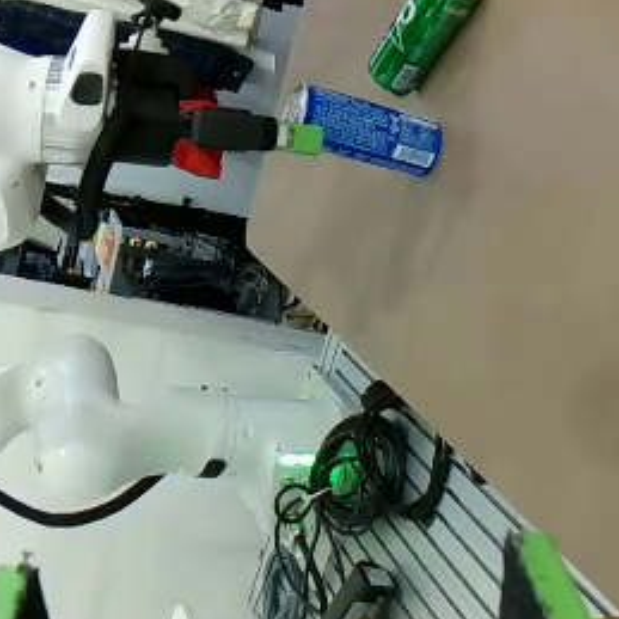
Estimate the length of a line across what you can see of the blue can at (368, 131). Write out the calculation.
True span ≈ 13.4 cm
Endpoints: (288, 108), (437, 152)
Span in the image = √((437 - 288)² + (152 - 108)²) = 155 px
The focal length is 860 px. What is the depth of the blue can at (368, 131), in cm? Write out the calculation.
Depth = focal length · true span / span in the image = 860 · 13.4 / 155 = 74.3 cm
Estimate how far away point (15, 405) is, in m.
0.974
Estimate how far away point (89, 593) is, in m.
2.298
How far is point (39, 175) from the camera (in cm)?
67.3
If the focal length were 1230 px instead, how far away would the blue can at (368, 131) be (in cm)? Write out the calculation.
Depth = focal length · true span / span in the image = 1230 · 13.4 / 155 = 106.3 cm
